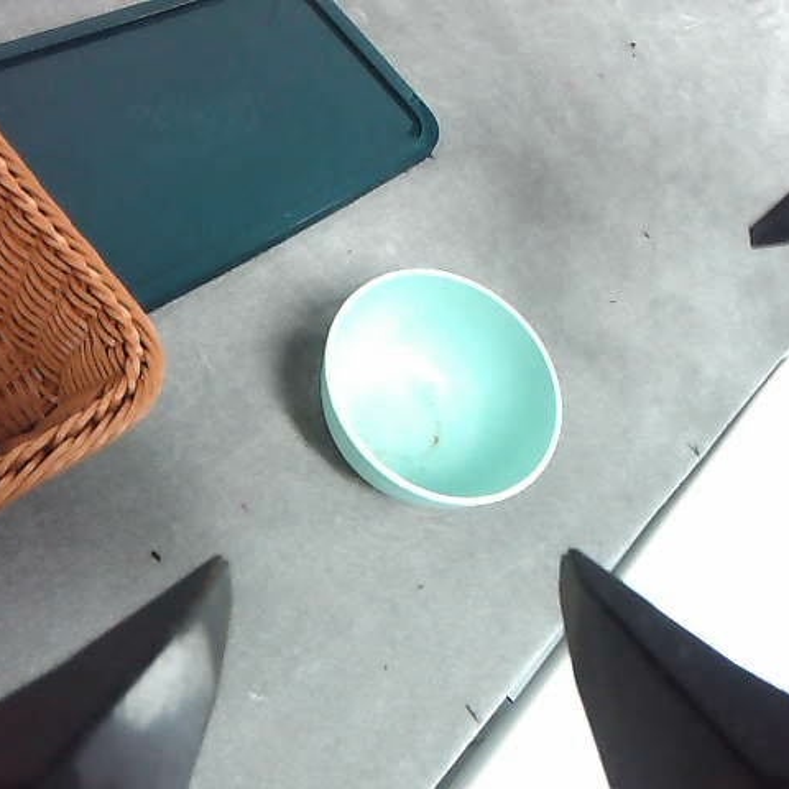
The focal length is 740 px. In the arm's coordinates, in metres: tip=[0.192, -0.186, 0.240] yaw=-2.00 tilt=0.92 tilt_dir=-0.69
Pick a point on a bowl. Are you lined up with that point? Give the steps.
Bowl: pixel (439, 382)
Spot straight below the gripper: (232, 724)
Gap right in the picture ≈ 0.095 m
Gap up in the picture ≈ 0.177 m
Picture right, in the arm's axes = (cos(yaw), sin(yaw)) = (cos(-2.00), sin(-2.00)) = (-0.416, -0.909)
Picture up, in the arm's axes = (-sin(yaw), cos(yaw)) = (0.909, -0.416)
Move = gap right × picture right + gap up × picture up = 0.095 × (-0.416, -0.909) + 0.177 × (0.909, -0.416) = (0.121, -0.160) m
Goal = tip + move = (0.192, -0.186) + (0.121, -0.160) = (0.313, -0.346) m
Distance to move = √(0.121² + (-0.160)²) = 0.201 m
Lined up (within 0.02 m)? 0.201 ≥ 0.02, so no
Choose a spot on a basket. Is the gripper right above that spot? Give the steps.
Basket: pixel (36, 349)
Spot straight below the gripper: (232, 724)
Gap right in the picture ≈ -0.101 m
Gap up in the picture ≈ 0.142 m
Picture right, in the arm's axes = (cos(yaw), sin(yaw)) = (cos(-2.00), sin(-2.00)) = (-0.416, -0.909)
Picture up, in the arm's axes = (-sin(yaw), cos(yaw)) = (0.909, -0.416)
Move = gap right × picture right + gap up × picture up = -0.101 × (-0.416, -0.909) + 0.142 × (0.909, -0.416) = (0.171, 0.033) m
Goal = tip + move = (0.192, -0.186) + (0.171, 0.033) = (0.363, -0.153) m
Distance to move = √(0.171² + 0.033²) = 0.174 m
Lined up (within 0.02 m)? 0.174 ≥ 0.02, so no
